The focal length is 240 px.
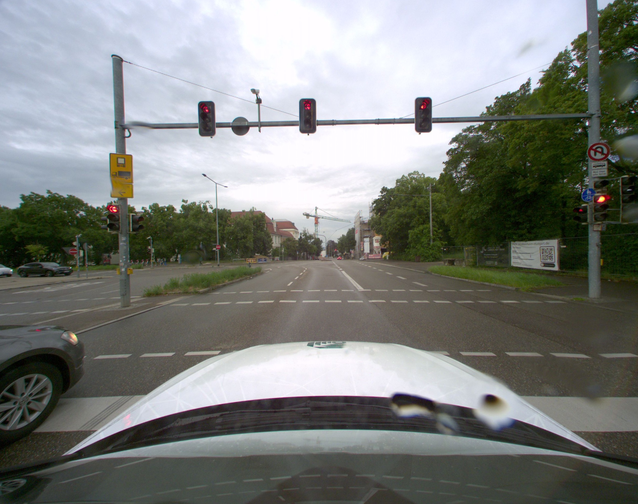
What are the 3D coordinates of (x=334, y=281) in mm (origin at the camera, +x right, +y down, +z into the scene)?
(584, 1601, 12333)

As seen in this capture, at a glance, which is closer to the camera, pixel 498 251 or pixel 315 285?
pixel 315 285

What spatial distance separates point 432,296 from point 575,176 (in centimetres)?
908

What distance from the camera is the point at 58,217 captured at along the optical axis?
40.1m

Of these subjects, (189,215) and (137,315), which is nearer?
(137,315)

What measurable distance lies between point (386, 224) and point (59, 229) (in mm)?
59469

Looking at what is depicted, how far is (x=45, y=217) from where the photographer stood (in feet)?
130

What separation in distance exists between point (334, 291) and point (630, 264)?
13.2 m

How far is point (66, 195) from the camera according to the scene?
45422 millimetres

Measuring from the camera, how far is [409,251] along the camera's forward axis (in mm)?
39194

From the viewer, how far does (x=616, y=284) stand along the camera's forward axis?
9364 millimetres

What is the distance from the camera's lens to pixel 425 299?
777cm

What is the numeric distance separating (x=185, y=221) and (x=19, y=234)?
75.9 feet

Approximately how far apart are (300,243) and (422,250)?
4989 cm

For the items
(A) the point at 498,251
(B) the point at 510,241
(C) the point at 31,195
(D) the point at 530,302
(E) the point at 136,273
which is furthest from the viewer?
(C) the point at 31,195

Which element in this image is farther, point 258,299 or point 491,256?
point 491,256

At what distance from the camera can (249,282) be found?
44.5ft

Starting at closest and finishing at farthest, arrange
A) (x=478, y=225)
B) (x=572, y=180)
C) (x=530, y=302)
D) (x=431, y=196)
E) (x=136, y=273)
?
(x=530, y=302) < (x=572, y=180) < (x=478, y=225) < (x=136, y=273) < (x=431, y=196)

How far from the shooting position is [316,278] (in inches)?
562

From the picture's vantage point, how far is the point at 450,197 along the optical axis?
20402mm

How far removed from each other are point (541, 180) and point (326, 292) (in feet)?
39.3

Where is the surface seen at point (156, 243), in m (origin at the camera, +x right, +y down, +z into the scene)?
(-33.37, -1.36, 47.72)

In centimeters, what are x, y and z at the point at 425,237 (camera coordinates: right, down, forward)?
(1455, -179, 3399)
